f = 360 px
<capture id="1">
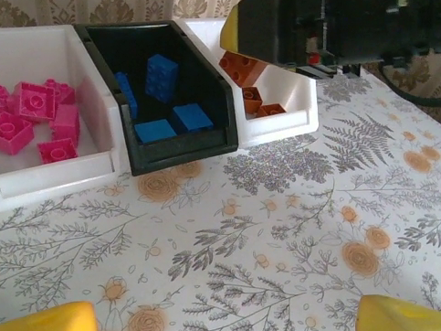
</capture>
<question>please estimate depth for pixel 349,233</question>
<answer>378 millimetres</answer>
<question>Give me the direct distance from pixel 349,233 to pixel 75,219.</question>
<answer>277 millimetres</answer>
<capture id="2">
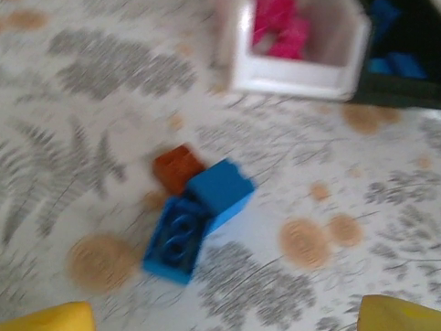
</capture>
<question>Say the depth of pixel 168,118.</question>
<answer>304 millimetres</answer>
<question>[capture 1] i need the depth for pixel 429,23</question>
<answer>215 millimetres</answer>
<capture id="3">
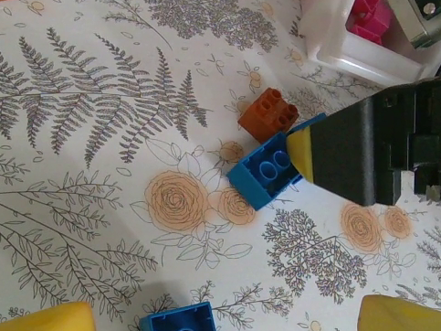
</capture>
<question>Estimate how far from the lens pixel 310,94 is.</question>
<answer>318 millimetres</answer>
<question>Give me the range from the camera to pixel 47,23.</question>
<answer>237 millimetres</answer>
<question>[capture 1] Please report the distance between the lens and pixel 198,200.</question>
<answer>363 millimetres</answer>
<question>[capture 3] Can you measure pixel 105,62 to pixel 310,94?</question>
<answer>174 millimetres</answer>
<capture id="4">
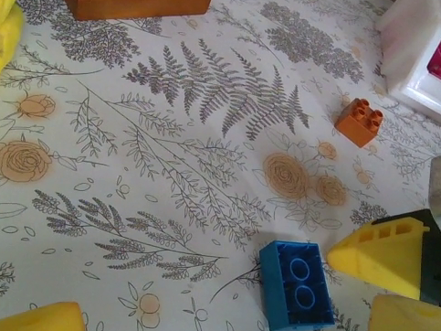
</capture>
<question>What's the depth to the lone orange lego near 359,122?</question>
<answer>311 millimetres</answer>
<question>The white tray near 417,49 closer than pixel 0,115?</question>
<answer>no</answer>
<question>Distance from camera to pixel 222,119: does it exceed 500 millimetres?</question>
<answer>no</answer>
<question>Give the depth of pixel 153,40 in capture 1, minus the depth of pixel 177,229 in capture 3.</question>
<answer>231 millimetres</answer>
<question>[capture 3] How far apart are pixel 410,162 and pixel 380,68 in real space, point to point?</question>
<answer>166 millimetres</answer>
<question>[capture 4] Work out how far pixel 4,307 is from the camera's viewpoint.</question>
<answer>156 millimetres</answer>
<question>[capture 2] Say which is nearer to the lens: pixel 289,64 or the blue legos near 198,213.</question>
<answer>the blue legos near 198,213</answer>
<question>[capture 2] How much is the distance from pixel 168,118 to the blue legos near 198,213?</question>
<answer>106 millimetres</answer>
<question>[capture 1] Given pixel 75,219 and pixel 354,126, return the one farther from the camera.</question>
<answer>pixel 354,126</answer>
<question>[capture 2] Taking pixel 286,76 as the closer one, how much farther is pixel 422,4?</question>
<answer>88 millimetres</answer>
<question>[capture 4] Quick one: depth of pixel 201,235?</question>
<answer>214 millimetres</answer>
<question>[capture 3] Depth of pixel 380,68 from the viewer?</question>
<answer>320 millimetres</answer>
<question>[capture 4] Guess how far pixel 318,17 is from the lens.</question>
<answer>421 millimetres</answer>
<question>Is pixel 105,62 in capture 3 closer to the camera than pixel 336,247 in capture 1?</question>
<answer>yes</answer>
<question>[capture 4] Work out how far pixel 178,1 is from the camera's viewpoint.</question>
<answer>304 millimetres</answer>
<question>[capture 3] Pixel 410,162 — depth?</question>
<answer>184 millimetres</answer>
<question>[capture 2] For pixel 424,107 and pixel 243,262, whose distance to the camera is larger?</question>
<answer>pixel 424,107</answer>
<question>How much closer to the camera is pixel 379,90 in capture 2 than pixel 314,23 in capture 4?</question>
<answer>59 millimetres</answer>
